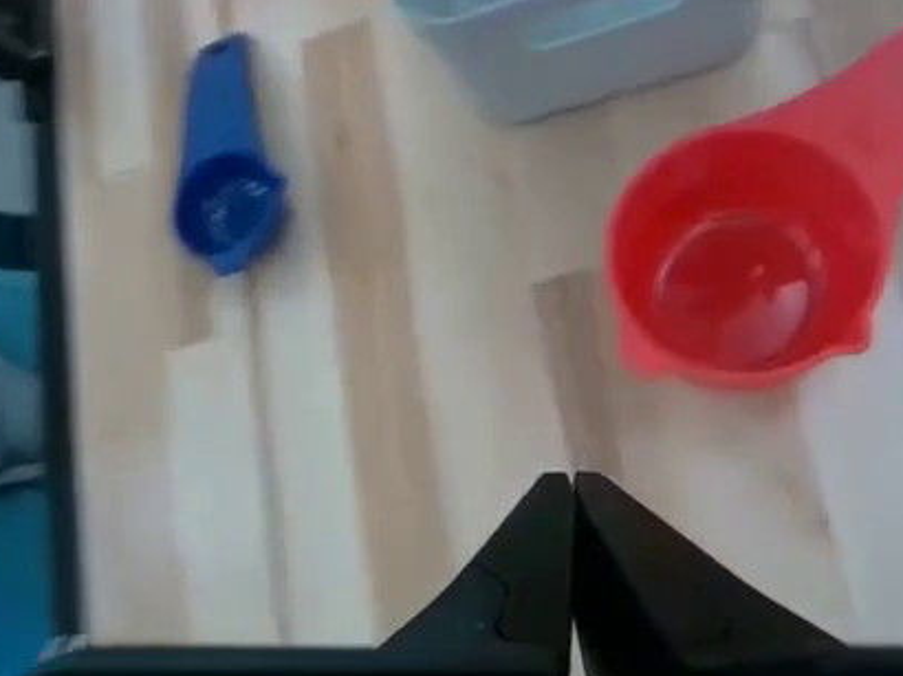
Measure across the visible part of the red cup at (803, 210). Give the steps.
Actual size ≈ 8.1 cm
Opposite edges: (756, 115), (869, 342)
Size in pixels = √((869 - 756)² + (342 - 115)²) = 254 px
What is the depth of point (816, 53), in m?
0.282
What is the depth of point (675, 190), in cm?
25.2
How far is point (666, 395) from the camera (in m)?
0.275
